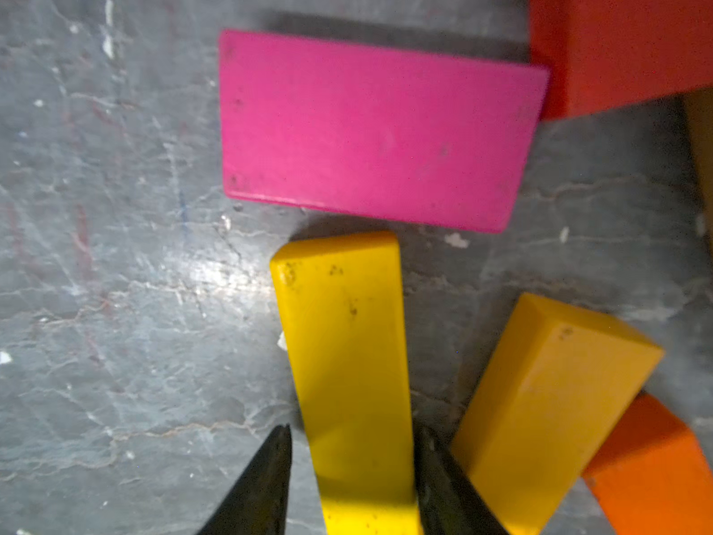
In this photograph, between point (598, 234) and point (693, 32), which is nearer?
point (693, 32)

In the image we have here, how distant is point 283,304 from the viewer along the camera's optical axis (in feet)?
0.23

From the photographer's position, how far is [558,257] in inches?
3.09

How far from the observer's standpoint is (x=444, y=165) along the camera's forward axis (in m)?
0.06

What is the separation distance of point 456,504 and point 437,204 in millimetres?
59

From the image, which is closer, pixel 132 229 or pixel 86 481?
pixel 132 229

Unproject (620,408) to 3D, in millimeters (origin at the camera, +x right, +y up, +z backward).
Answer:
(66, -33, -74)

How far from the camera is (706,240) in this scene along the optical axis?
74mm

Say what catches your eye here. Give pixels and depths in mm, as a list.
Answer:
- amber bar [543,407]: 76 mm
- yellow bar [347,370]: 76 mm
- magenta block [375,128]: 60 mm

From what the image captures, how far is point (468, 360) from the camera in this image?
0.09 meters

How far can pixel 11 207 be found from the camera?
0.09 m

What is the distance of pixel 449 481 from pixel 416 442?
26 millimetres

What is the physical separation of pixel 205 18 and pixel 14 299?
99 mm

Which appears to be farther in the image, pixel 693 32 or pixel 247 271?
pixel 247 271

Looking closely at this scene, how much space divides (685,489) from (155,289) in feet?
0.53

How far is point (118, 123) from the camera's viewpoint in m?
0.08

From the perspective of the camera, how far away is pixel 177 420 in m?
0.11

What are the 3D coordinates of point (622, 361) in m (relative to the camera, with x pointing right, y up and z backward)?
(0.063, -0.021, -0.070)
